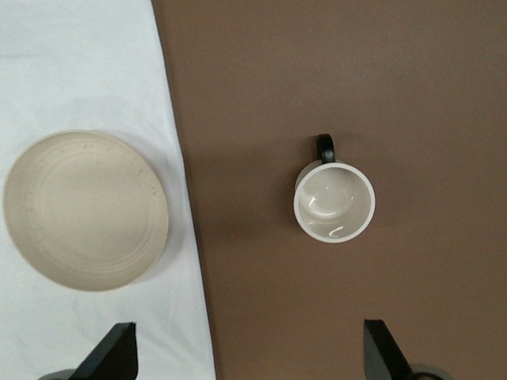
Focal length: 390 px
- Looking at this frame, should the TCP go left to align with the cup?
- Nope.
- How much more forward travel do the fingers need to be level with the cup?
- 37.3 cm.
